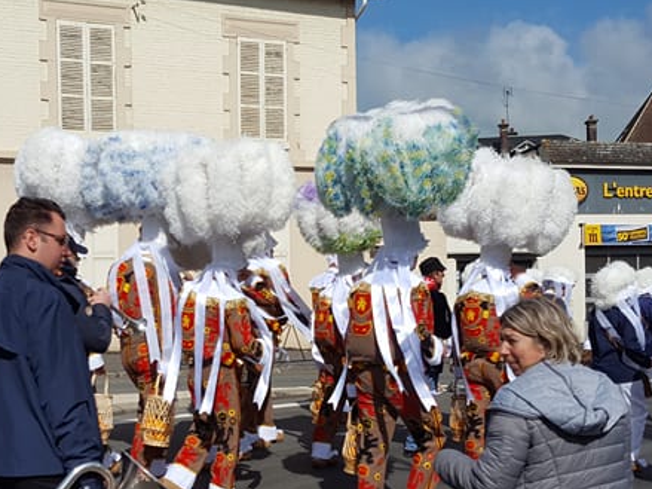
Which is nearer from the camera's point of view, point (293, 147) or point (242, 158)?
point (242, 158)

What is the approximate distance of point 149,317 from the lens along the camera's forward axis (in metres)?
7.95

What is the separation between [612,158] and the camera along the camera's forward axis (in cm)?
2322

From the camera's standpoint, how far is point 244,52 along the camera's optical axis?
70.3 feet

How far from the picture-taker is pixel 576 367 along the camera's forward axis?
11.7ft

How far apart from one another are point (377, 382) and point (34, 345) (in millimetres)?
3455

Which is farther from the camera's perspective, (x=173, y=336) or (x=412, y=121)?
(x=173, y=336)

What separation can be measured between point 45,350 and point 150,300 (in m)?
4.47

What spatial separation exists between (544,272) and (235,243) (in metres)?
4.81

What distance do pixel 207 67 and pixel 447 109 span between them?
14.8m

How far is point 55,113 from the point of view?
1970cm

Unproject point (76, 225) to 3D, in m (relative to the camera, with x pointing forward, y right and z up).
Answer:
(8.93, -2.14, 0.17)

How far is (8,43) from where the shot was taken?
1919 cm

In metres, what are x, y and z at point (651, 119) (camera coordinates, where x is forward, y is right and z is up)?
(40.36, 12.10, 4.64)

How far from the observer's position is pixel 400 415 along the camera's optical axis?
676cm

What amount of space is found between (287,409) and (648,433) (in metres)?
4.16

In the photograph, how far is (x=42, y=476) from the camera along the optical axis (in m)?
3.49

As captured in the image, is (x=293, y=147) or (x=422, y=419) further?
(x=293, y=147)

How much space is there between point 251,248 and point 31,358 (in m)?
5.33

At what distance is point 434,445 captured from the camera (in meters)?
6.58

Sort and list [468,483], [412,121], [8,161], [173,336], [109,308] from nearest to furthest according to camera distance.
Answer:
[468,483] → [109,308] → [412,121] → [173,336] → [8,161]

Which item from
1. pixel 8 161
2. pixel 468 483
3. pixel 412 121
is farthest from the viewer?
pixel 8 161

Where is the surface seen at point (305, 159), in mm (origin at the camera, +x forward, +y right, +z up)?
(21938, -443, 1749)
